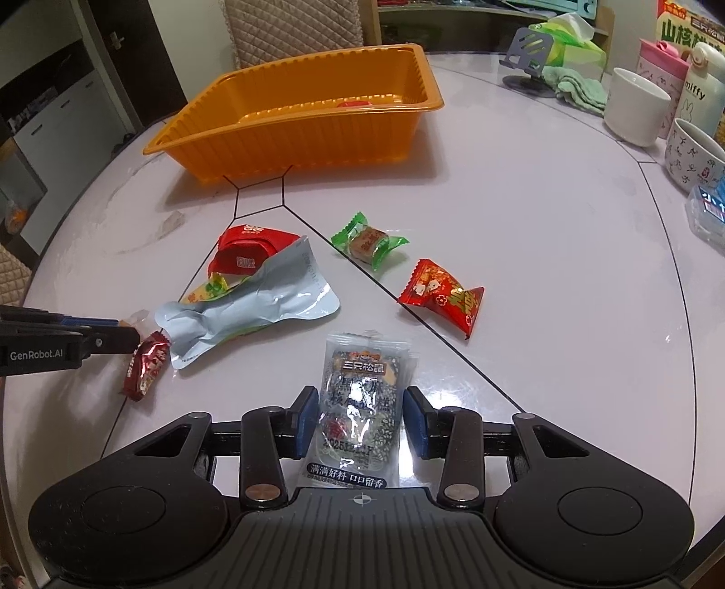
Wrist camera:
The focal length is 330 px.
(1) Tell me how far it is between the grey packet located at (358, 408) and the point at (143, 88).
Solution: 333.9 centimeters.
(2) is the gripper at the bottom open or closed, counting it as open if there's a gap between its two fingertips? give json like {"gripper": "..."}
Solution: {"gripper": "open"}
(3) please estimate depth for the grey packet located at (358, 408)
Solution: 13.5 centimeters.
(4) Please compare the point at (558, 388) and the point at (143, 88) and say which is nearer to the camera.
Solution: The point at (558, 388).
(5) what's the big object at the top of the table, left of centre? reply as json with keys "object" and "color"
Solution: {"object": "plastic basket", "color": "orange"}
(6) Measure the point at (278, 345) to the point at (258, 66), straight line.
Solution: 38.5 centimeters.
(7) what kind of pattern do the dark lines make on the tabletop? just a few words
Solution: thin black geometric lines
